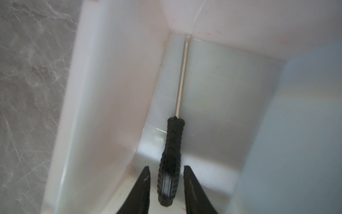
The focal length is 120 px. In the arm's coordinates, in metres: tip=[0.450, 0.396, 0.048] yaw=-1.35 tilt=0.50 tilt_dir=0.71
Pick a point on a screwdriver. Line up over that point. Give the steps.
Screwdriver: pixel (173, 148)
Going straight down, the gripper lands at: (169, 165)
Offset right in the image ≈ 0.002 m
Offset up in the image ≈ 0.013 m
Image right, in the arm's axes = (cos(yaw), sin(yaw)) = (cos(-1.35), sin(-1.35)) = (0.219, -0.976)
Image up, in the arm's axes = (-sin(yaw), cos(yaw)) = (0.976, 0.219)
Move = offset right × image right + offset up × image up = 0.002 × (0.219, -0.976) + 0.013 × (0.976, 0.219) = (0.013, 0.001) m
Target = tip + move = (0.450, 0.396) + (0.013, 0.001) = (0.463, 0.397) m
Distance to move = √(0.013² + 0.001²) = 0.013 m
Lined up before the move (within 0.02 m)? 0.013 < 0.02, so yes
